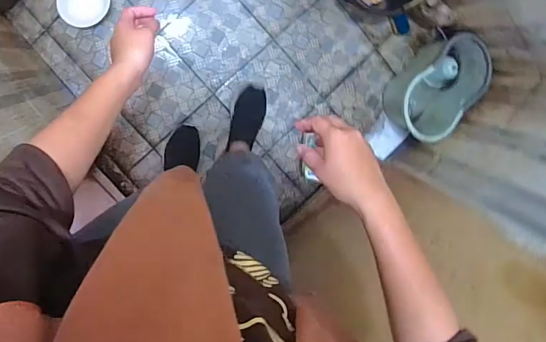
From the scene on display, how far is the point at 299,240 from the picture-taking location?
1.332m

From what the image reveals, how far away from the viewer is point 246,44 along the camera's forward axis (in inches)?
51.26

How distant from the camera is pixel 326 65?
1.385m

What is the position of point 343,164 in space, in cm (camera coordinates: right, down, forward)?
(7.6, -0.6, 46.2)

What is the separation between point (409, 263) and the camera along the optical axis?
1.369 feet

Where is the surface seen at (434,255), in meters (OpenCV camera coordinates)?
(0.334, 0.177, 0.837)

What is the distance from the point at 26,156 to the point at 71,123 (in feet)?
0.244

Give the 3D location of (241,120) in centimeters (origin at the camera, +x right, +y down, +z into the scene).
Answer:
(-9.2, -14.9, 128.1)

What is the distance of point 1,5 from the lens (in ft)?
3.259

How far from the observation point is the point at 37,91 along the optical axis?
0.959 metres

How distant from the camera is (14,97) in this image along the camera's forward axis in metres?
0.816

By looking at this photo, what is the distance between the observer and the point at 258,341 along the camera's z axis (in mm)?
307

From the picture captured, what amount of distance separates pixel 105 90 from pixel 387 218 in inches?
13.04

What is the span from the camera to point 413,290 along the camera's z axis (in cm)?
40.9
